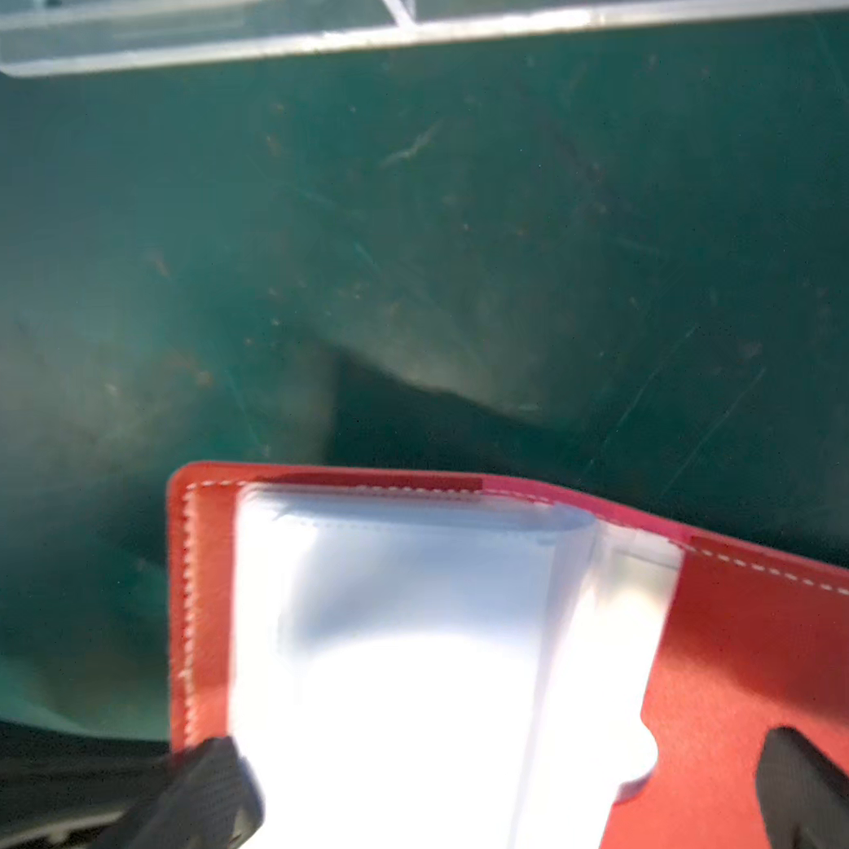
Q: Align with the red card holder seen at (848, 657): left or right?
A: Right.
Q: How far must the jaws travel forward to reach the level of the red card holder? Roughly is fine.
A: 17 millimeters.
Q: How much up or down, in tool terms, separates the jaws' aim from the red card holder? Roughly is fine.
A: 10 millimeters up.
